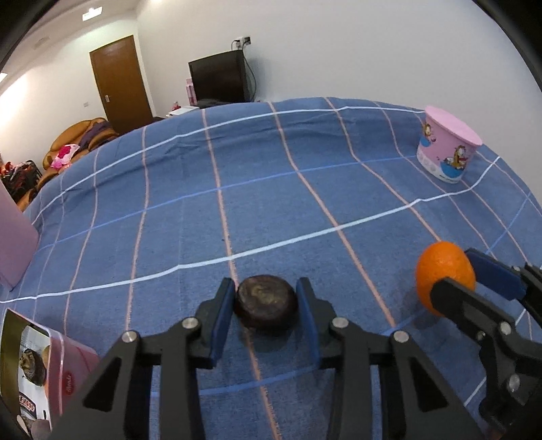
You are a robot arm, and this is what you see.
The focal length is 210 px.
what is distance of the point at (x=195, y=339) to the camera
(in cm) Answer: About 7.2 centimeters
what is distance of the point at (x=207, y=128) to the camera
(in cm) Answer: About 22.9 centimeters
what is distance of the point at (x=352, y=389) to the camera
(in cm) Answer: About 4.4 centimeters
